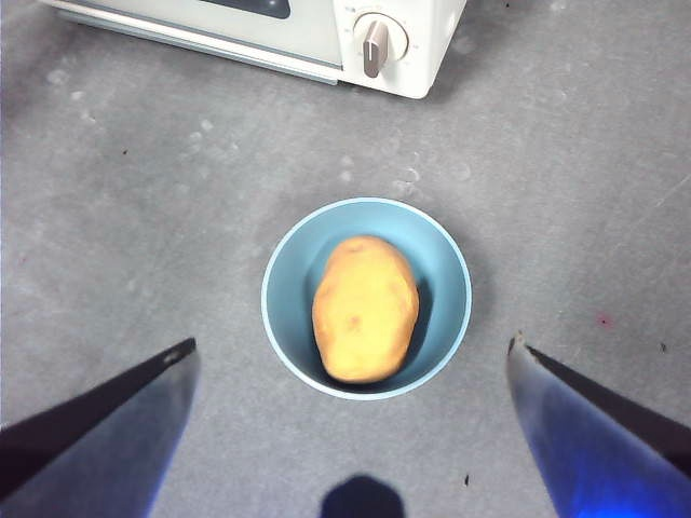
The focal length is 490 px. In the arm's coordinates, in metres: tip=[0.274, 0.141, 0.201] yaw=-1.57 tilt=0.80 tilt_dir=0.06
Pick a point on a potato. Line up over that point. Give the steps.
Potato: at (365, 304)
Going straight down, the gripper lands at: (368, 424)
Offset right in the image ≈ 0.000 m
Offset up in the image ≈ 0.058 m
Image right, in the arm's axes = (cos(yaw), sin(yaw)) = (cos(-1.57), sin(-1.57)) = (0.001, -1.000)
Image up, in the arm's axes = (-sin(yaw), cos(yaw)) = (1.000, 0.001)
Move = offset right × image right + offset up × image up = 0.000 × (0.001, -1.000) + 0.058 × (1.000, 0.001) = (0.058, 0.000) m
Target = tip + move = (0.274, 0.141) + (0.058, 0.000) = (0.332, 0.141) m
Length of the move = √(0.058² + 0.000²) = 0.058 m
Lined up to begin with (within 0.02 m)? 0.058 ≥ 0.02, so no
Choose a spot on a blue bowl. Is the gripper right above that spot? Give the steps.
Blue bowl: at (300, 254)
Going straight down, the gripper lands at: (368, 424)
Offset right in the image ≈ -0.042 m
Offset up in the image ≈ 0.100 m
Image right, in the arm's axes = (cos(yaw), sin(yaw)) = (cos(-1.57), sin(-1.57)) = (0.001, -1.000)
Image up, in the arm's axes = (-sin(yaw), cos(yaw)) = (1.000, 0.001)
Move = offset right × image right + offset up × image up = -0.042 × (0.001, -1.000) + 0.100 × (1.000, 0.001) = (0.100, 0.042) m
Target = tip + move = (0.274, 0.141) + (0.100, 0.042) = (0.374, 0.183) m
Length of the move = √(0.100² + 0.042²) = 0.108 m
Lined up (within 0.02 m)? 0.108 ≥ 0.02, so no
